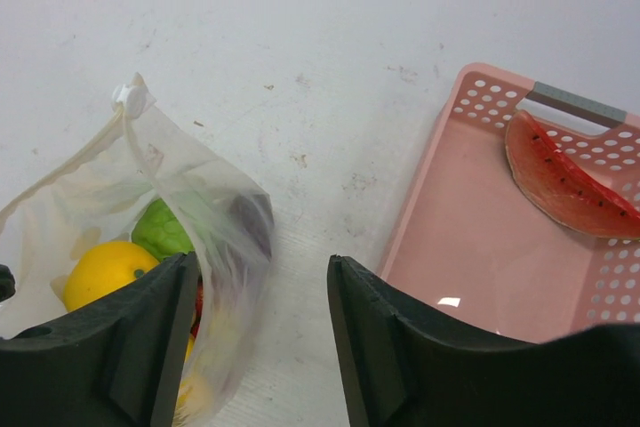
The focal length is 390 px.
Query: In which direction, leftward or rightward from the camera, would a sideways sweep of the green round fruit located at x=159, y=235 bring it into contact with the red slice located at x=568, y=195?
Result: Rightward
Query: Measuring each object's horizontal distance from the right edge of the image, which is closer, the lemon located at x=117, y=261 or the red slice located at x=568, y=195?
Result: The red slice
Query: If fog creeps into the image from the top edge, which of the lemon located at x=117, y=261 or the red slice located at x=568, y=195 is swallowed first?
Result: The red slice
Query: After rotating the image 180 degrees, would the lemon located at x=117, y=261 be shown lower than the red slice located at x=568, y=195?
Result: No
